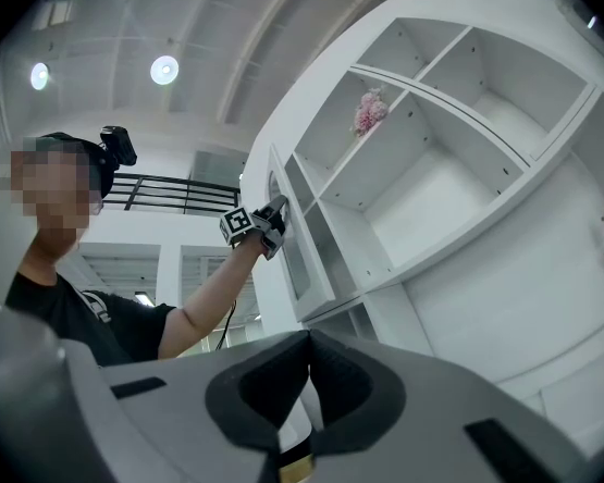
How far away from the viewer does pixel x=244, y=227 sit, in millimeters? 384 mm
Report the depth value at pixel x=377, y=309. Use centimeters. 34.5 cm
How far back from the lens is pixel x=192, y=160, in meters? 2.965 m
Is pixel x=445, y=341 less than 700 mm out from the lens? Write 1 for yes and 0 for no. 1
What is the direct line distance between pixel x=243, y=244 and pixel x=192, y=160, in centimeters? 378.5 cm
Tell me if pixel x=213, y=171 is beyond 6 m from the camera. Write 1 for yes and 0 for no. 0
